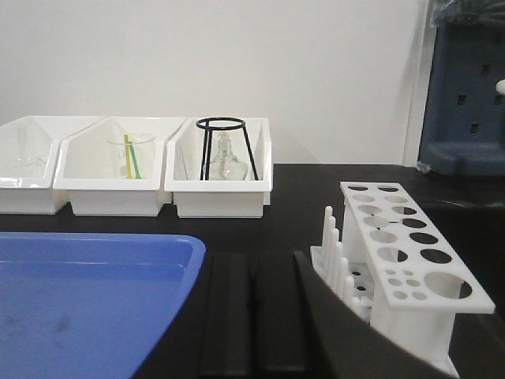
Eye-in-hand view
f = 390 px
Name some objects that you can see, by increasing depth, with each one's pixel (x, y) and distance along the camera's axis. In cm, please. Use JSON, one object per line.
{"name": "white test tube rack", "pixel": [391, 266], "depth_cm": 29.8}
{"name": "blue plastic tray", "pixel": [72, 305], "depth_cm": 40.3}
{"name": "white plastic bin", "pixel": [192, 197], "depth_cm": 57.3}
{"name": "white plastic bin", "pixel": [85, 167], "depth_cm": 63.3}
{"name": "clear glass beaker", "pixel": [132, 155], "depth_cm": 63.3}
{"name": "black ring stand", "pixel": [203, 123], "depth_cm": 67.6}
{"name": "white plastic bin", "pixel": [29, 145], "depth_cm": 72.3}

